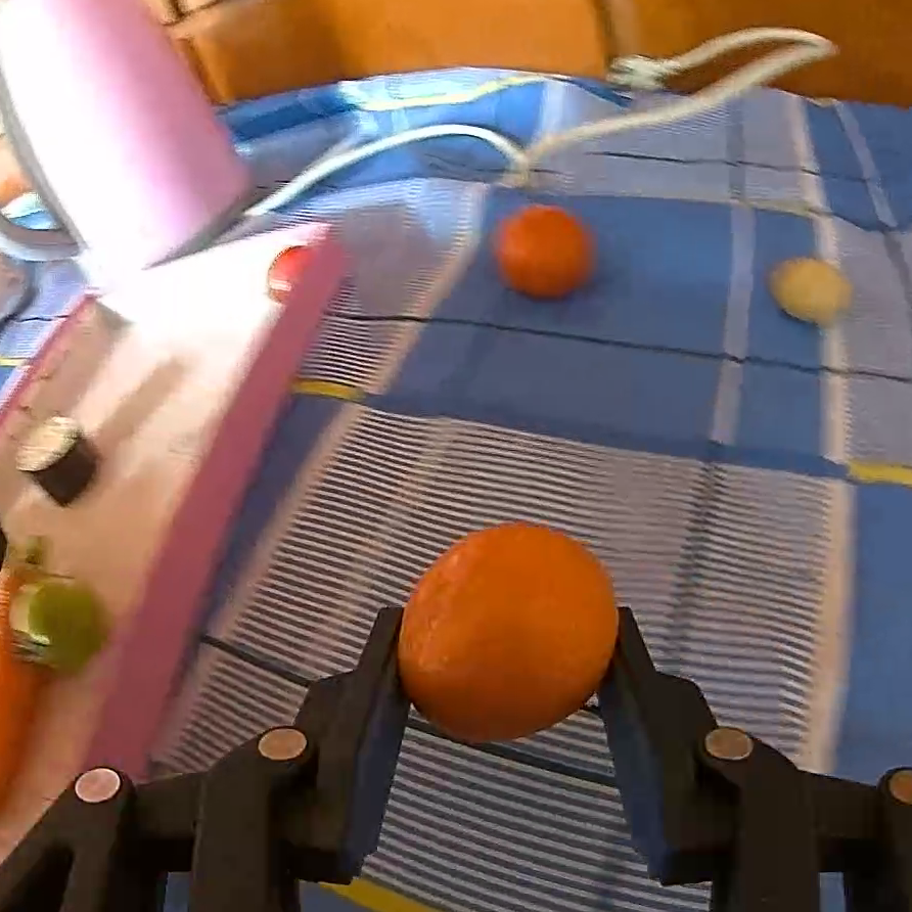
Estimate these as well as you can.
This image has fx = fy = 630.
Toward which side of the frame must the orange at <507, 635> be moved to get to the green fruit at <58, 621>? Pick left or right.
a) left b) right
a
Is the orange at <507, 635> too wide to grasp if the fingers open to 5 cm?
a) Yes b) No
b
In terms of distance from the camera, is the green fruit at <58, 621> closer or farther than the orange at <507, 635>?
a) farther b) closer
a
